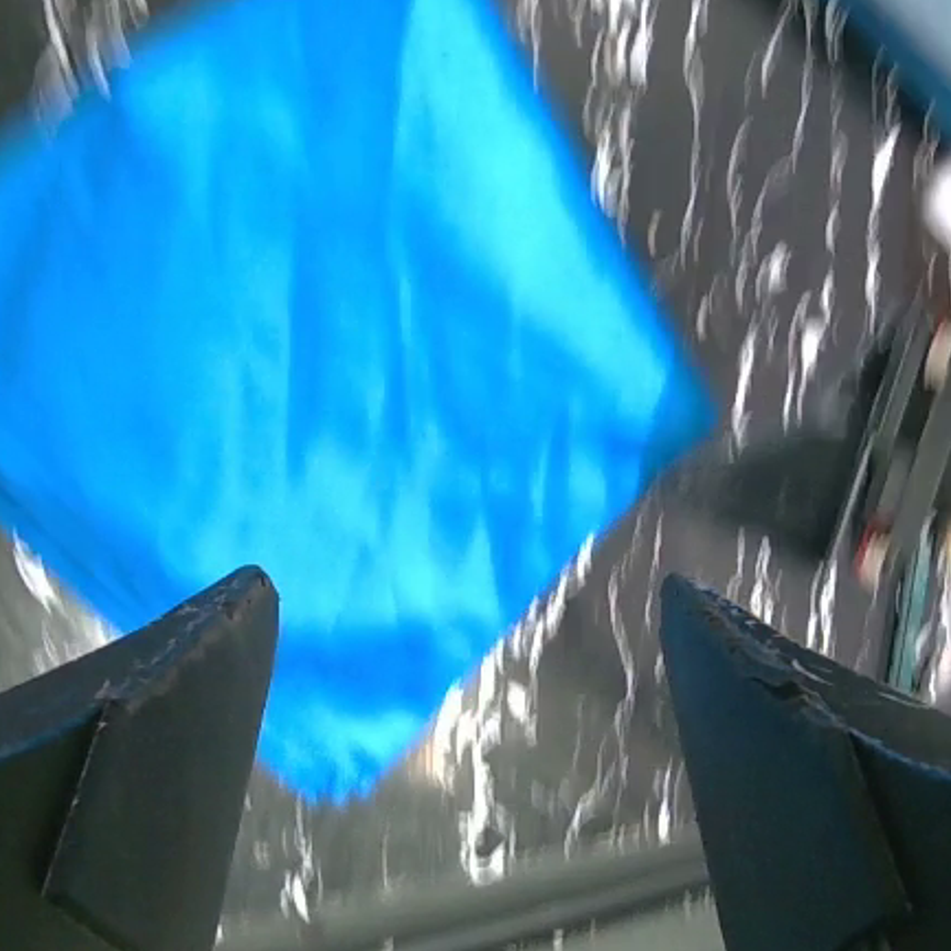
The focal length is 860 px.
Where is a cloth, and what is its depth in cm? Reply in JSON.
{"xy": [301, 312], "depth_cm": 29.4}
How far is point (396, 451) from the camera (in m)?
0.321
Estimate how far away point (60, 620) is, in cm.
27.1
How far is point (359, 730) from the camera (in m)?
0.329
